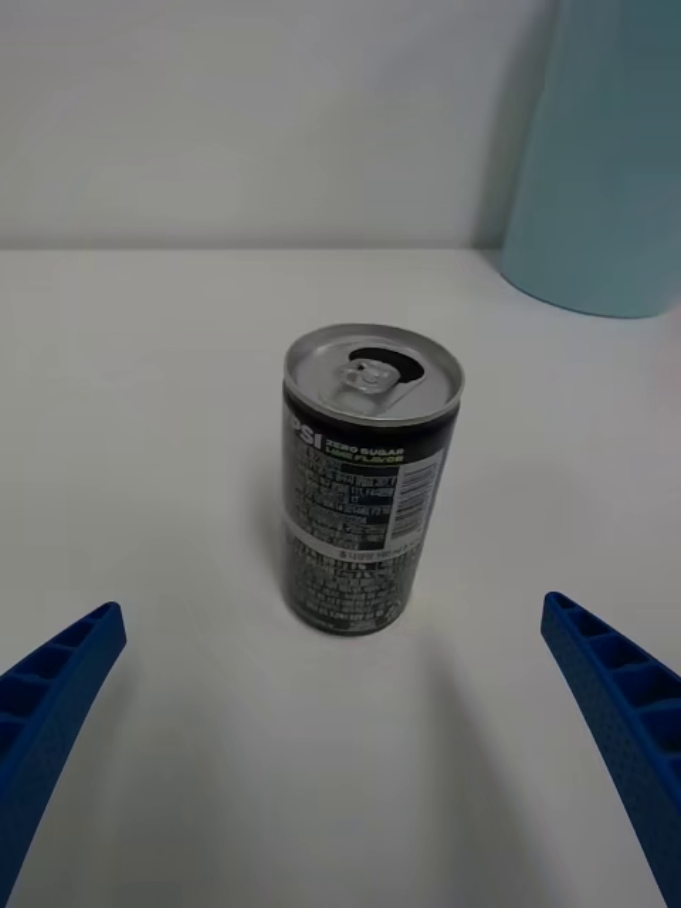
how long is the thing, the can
around 4.2 inches

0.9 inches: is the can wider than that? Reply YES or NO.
YES

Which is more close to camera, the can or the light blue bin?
the can

